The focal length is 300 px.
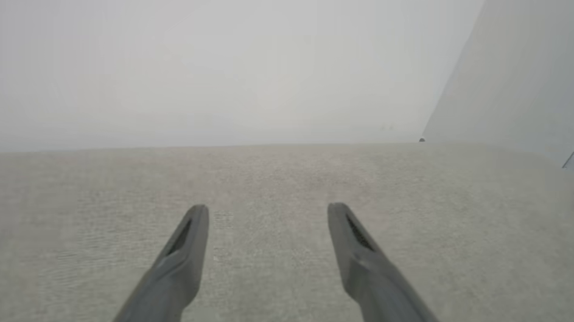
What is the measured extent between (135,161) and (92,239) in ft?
0.356

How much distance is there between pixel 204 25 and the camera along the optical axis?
1.352 ft

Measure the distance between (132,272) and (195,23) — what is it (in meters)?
0.341

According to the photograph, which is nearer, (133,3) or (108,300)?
(108,300)

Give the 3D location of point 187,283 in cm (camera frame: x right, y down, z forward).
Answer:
(-2.6, 3.2, 7.8)

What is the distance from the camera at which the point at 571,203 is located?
0.360m

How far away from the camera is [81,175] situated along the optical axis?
26.4 cm

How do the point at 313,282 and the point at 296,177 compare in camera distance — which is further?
the point at 296,177

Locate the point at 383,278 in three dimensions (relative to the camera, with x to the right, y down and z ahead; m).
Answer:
(0.023, 0.028, 0.073)

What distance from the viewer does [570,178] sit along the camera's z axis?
0.426 meters

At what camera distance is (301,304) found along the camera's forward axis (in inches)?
7.28

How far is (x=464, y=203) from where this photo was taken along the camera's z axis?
0.313 m

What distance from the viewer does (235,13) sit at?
0.420m

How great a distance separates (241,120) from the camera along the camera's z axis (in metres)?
0.512

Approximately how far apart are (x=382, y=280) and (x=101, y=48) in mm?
435

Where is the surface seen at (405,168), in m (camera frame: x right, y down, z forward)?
(0.138, 0.009, 0.361)

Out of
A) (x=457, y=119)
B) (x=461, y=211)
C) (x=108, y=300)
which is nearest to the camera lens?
(x=108, y=300)

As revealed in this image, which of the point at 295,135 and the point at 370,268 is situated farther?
the point at 295,135

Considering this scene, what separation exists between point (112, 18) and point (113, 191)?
0.798 ft

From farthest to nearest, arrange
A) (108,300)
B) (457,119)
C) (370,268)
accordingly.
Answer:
(457,119) > (108,300) > (370,268)

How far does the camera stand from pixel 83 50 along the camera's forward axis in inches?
14.41

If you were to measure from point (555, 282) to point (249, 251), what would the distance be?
0.793 ft

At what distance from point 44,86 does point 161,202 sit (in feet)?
0.891
